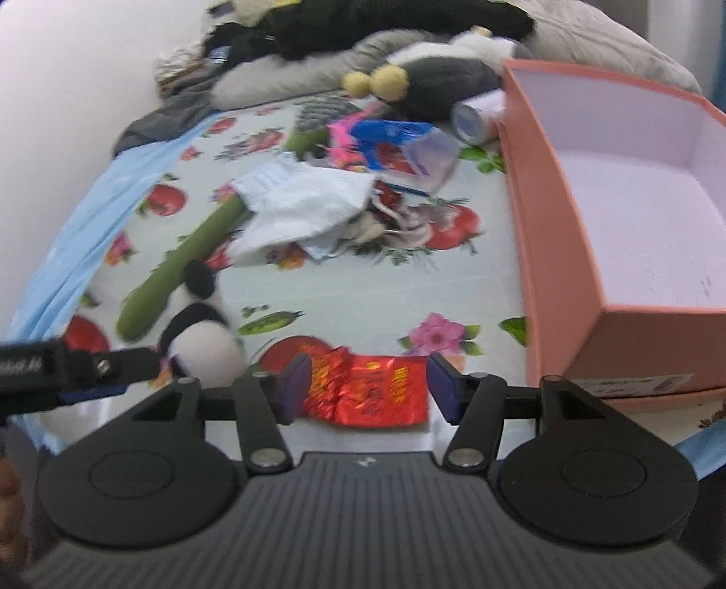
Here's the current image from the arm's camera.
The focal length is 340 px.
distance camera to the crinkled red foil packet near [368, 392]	0.20 m.
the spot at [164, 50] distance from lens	1.32 m.
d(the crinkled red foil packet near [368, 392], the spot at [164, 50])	2.14 m.
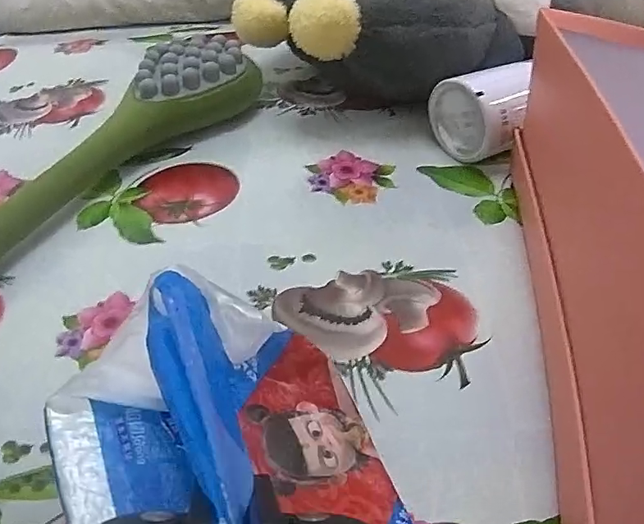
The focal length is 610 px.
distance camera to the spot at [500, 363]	0.28 m.
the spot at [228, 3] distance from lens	0.62 m.
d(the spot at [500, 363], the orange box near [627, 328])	0.10 m.
